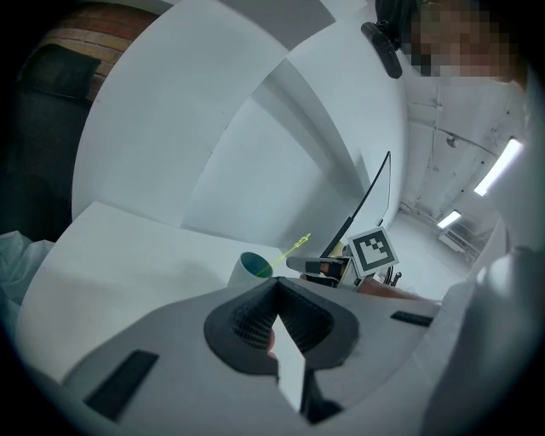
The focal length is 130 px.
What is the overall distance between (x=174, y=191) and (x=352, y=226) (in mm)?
985

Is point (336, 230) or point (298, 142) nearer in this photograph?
point (298, 142)

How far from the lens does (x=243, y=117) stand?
0.464 m

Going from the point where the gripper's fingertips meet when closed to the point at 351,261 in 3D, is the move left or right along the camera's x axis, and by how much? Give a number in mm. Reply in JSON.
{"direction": "right", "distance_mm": 105}

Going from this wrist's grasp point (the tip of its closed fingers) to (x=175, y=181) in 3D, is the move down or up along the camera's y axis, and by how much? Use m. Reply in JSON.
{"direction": "up", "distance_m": 0.154}

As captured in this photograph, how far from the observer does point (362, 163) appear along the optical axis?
0.814 m

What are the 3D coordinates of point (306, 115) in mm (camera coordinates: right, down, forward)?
(177, -556, 587)

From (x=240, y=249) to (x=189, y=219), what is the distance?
0.309 m

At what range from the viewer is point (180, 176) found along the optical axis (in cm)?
31.4

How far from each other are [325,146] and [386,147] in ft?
2.757

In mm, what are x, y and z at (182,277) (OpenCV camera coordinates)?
(-206, 137, 240)

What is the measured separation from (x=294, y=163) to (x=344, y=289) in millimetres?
692

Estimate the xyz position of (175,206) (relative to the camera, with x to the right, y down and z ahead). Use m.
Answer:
(-0.303, -0.032, 0.342)

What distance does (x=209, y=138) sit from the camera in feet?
1.002

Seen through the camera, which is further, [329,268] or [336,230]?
[336,230]

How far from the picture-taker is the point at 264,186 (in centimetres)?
68.9

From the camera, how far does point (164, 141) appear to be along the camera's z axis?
0.249m

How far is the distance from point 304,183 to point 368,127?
24.90 inches

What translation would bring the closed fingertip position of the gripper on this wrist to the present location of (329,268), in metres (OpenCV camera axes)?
(0.084, 0.033, 0.086)

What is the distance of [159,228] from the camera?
12.16 inches

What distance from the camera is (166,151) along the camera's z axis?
262mm

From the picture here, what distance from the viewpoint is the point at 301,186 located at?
0.824m

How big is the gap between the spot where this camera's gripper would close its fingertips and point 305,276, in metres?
0.161

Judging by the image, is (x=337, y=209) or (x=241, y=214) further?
(x=337, y=209)

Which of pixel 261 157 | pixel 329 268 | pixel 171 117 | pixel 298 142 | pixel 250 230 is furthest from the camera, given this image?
pixel 250 230

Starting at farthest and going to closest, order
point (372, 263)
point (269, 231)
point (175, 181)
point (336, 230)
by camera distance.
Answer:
point (336, 230) → point (269, 231) → point (175, 181) → point (372, 263)

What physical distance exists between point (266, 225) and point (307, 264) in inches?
24.71
